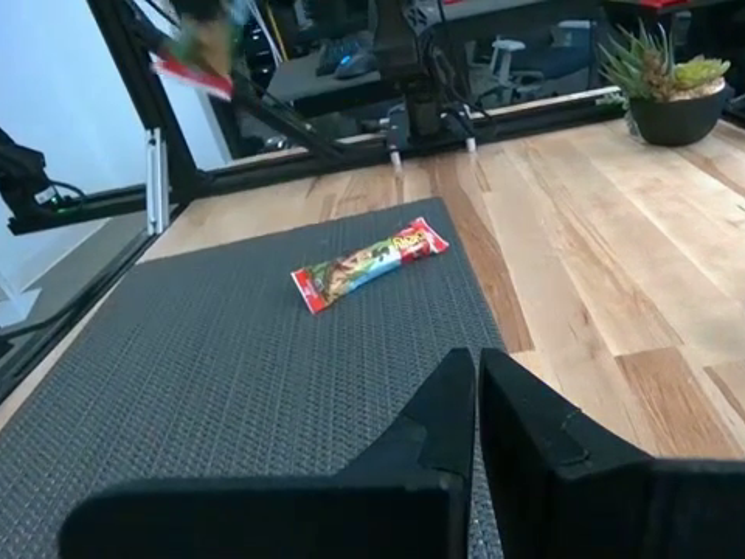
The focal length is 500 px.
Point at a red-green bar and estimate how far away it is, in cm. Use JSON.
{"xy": [371, 266], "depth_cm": 44.7}
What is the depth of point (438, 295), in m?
0.402
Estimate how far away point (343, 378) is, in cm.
33.8
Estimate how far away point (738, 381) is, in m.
0.274
